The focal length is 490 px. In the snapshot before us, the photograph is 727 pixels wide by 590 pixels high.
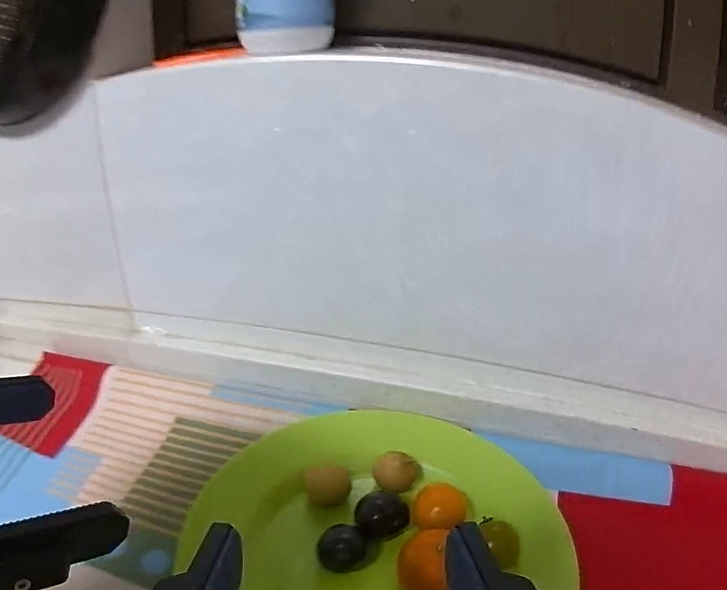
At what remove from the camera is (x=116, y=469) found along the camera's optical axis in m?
0.285

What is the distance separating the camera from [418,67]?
0.788 feet

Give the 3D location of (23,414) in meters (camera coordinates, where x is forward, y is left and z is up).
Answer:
(0.143, 0.126, -0.038)

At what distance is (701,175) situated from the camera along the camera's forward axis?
22.3 cm

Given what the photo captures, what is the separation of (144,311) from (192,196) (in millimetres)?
114

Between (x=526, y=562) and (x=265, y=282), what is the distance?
0.239m

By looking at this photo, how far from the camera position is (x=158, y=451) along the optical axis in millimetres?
304

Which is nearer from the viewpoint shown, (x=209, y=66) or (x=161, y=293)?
(x=209, y=66)

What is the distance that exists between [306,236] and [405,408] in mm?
132

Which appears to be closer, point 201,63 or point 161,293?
point 201,63

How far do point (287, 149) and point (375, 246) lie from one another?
0.260ft

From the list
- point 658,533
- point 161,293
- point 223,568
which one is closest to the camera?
point 223,568

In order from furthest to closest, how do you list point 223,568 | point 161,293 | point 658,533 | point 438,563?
point 161,293 > point 658,533 > point 438,563 > point 223,568

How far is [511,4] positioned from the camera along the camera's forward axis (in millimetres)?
266

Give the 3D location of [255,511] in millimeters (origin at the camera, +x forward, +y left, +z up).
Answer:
(253, 63, -123)

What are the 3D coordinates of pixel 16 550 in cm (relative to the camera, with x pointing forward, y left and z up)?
(8.3, 8.6, -5.7)

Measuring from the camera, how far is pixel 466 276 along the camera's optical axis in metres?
0.289

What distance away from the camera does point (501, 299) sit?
0.290m

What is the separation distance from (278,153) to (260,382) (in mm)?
163

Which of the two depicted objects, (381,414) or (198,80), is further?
(381,414)

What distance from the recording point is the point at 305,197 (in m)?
0.289

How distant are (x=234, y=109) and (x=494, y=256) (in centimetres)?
17.6

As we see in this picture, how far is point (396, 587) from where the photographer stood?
0.220 metres
